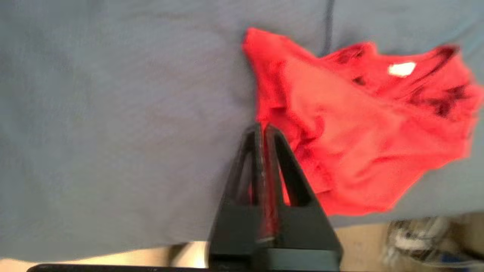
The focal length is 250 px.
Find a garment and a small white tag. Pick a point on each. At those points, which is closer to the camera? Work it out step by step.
Garment: pixel (375, 123), depth ≈ 29.5 cm
Small white tag: pixel (401, 70), depth ≈ 34.3 cm
Compare the depths: 29.5 < 34.3
Closer: garment
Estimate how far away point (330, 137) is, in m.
0.261
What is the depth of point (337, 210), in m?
0.310
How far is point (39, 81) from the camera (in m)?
0.207
